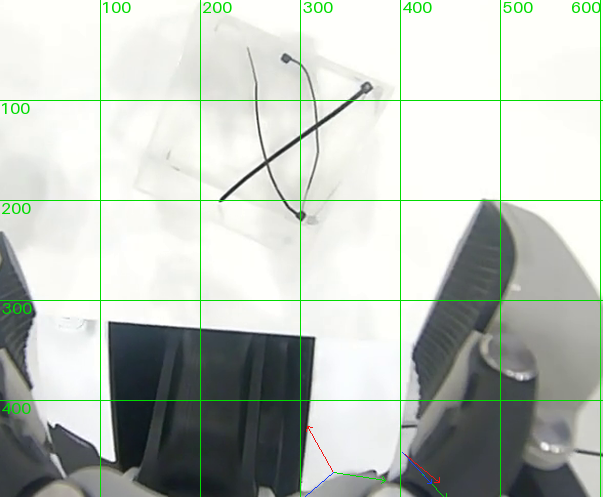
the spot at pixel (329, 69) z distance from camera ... 23.4 cm
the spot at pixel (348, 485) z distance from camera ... 6.9 cm
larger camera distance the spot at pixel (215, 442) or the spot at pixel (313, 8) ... the spot at pixel (215, 442)
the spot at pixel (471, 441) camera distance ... 7.4 cm
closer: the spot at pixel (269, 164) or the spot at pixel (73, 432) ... the spot at pixel (269, 164)
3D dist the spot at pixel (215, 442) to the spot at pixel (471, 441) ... 70.0 cm
